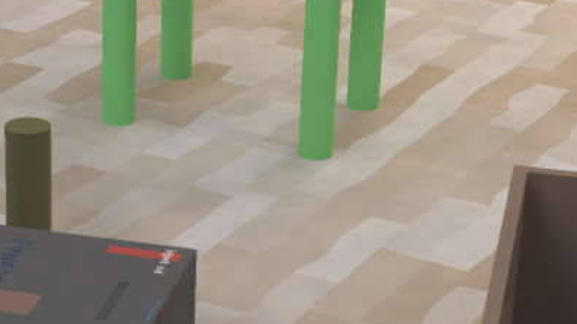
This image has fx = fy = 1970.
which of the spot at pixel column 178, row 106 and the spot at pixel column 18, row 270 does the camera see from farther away the spot at pixel column 178, row 106
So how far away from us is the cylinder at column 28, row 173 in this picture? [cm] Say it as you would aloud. one hundred ten centimetres
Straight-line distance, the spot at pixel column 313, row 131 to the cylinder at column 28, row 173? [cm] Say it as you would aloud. twenty-six centimetres
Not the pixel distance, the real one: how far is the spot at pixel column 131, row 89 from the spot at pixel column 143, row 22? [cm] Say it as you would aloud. twenty-two centimetres
